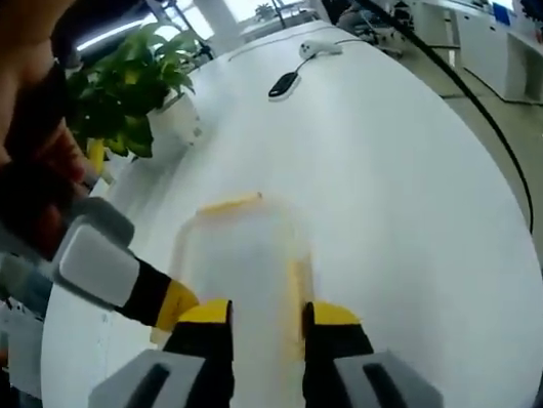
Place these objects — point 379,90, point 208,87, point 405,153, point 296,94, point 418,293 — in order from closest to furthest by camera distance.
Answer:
1. point 418,293
2. point 405,153
3. point 379,90
4. point 296,94
5. point 208,87

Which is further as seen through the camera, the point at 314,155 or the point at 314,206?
the point at 314,155

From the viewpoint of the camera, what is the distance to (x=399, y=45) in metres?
2.100

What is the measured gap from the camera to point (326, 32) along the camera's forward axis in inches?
27.85

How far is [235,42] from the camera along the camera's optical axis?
11.807 feet

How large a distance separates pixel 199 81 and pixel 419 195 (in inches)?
42.34

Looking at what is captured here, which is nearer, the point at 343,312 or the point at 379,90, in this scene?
the point at 343,312

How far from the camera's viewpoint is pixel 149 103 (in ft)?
1.080

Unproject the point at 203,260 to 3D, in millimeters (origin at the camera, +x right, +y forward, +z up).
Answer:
(-82, 245, -68)

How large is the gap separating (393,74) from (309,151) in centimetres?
27.9

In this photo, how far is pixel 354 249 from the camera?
0.184 m

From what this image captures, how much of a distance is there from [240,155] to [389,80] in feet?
1.054

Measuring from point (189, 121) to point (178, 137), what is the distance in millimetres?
40

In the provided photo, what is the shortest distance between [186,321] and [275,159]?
0.251m

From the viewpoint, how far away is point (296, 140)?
1.003 ft

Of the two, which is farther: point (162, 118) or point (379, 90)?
point (162, 118)

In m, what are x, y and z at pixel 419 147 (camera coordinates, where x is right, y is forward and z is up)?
(0.183, 0.214, 0.070)

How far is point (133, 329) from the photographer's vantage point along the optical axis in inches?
8.66

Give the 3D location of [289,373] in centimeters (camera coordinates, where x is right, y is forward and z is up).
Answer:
(1.5, 13.9, -14.1)

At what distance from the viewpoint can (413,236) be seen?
0.541 ft

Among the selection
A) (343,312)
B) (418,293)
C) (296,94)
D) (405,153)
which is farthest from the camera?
(296,94)

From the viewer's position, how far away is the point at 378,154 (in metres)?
0.234

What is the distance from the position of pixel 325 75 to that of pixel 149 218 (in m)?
0.472
